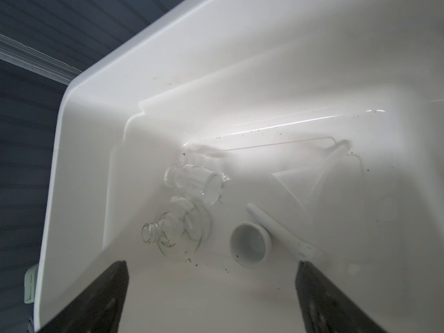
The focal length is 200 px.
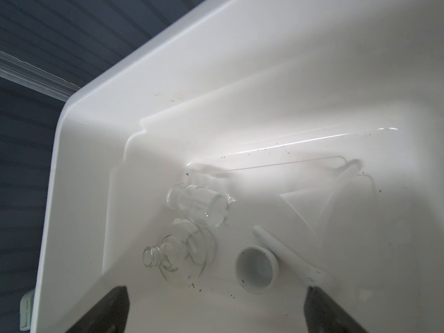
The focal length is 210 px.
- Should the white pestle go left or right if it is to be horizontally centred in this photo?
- left
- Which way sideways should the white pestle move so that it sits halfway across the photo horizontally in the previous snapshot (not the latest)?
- left
